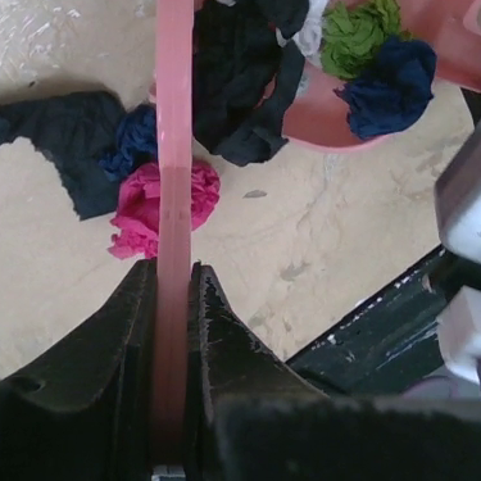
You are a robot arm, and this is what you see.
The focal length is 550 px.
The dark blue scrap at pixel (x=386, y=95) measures three centimetres across.
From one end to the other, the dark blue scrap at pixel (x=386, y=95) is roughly five centimetres.
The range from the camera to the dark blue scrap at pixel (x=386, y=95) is twenty-five centimetres.
